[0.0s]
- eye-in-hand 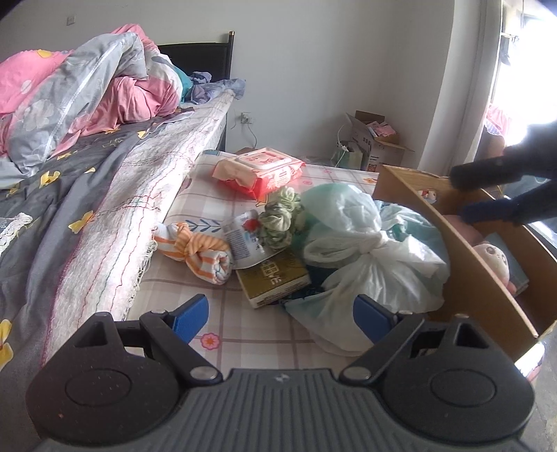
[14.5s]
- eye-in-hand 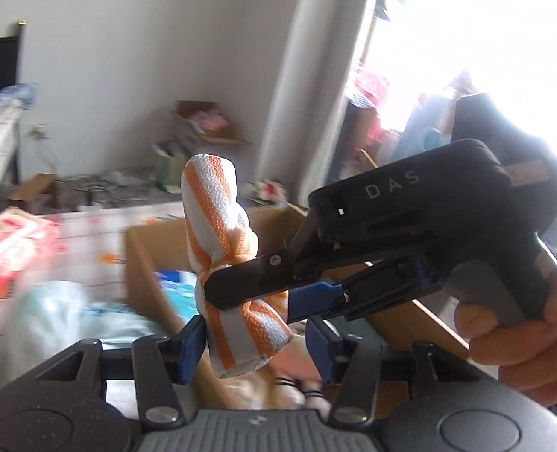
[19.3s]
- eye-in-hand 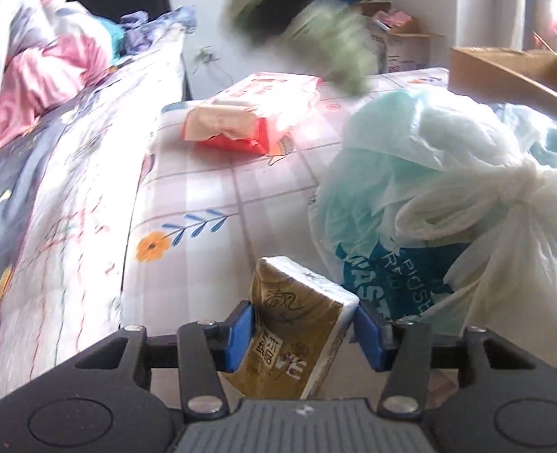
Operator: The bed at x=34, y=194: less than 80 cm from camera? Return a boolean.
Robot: true
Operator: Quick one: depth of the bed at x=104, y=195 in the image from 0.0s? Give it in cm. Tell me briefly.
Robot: About 37.5 cm.
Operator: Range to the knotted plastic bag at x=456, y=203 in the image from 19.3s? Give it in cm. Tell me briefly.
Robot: Roughly 17.0 cm from the viewpoint.
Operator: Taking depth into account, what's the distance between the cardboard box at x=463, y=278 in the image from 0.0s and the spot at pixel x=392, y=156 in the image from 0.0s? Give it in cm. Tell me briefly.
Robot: Looks like 173.0 cm.
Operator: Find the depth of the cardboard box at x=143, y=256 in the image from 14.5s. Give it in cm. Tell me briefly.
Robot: Depth: 31.4 cm.
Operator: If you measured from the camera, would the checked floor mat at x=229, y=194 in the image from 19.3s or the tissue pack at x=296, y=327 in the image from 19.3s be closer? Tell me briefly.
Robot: Looks like the tissue pack.
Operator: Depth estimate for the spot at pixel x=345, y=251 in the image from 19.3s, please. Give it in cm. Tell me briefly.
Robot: 23.5 cm from the camera.
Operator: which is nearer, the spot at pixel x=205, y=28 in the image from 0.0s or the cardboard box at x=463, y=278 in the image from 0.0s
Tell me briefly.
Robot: The cardboard box at x=463, y=278 in the image from 0.0s, it seems.
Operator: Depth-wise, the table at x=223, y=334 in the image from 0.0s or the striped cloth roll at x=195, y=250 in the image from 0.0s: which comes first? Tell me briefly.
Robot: The table, by the look of it.
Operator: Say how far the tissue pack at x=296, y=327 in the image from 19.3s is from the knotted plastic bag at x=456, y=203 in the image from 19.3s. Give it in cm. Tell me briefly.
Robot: About 11.8 cm.
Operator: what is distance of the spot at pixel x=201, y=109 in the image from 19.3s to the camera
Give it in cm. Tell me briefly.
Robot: Approximately 39.0 cm.
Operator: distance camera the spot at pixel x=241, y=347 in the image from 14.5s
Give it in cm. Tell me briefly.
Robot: 13.5 cm from the camera.
